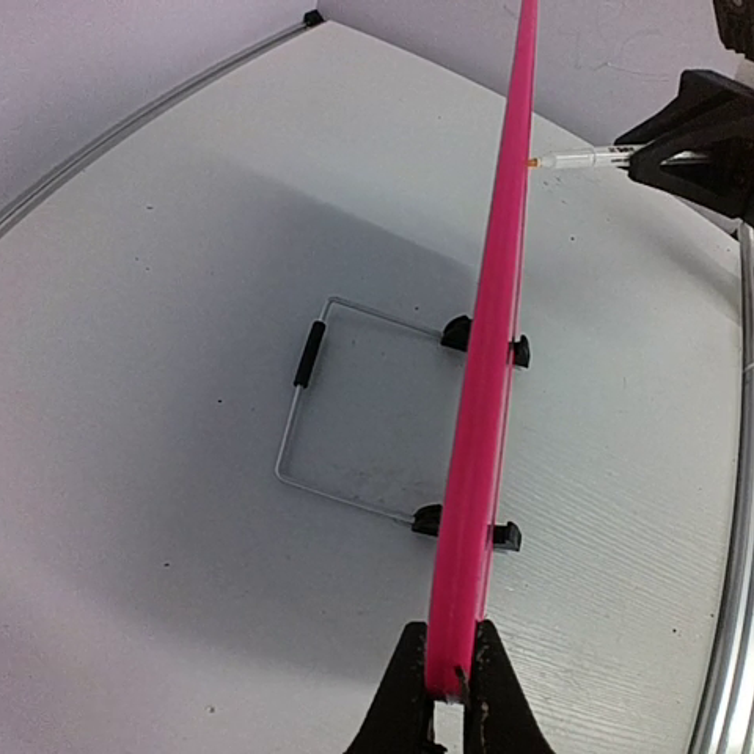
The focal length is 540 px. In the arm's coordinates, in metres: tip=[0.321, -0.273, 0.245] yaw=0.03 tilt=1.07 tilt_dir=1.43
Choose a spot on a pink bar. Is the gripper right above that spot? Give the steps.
Pink bar: pixel (459, 574)
Where the gripper would land: (335, 668)
Error right in the picture ≈ -0.010 m, after correcting for the viewing angle (in raw pixels, the point is right of the landing spot)
Error up in the picture ≈ 0.005 m
Picture right, in the arm's axes = (cos(yaw), sin(yaw)) = (cos(0.03), sin(0.03)) = (1.000, 0.030)
Picture up, in the arm's axes = (-sin(yaw), cos(yaw)) = (-0.030, 1.000)
Move = error right × picture right + error up × picture up = -0.010 × (1.000, 0.030) + 0.005 × (-0.030, 1.000) = (-0.010, 0.005) m
New position = tip + move = (0.321, -0.273) + (-0.010, 0.005) = (0.311, -0.268) m
Distance to move = √((-0.010)² + 0.005²) = 0.011 m
Lined up (within 0.02 m)? 0.011 < 0.02, so yes
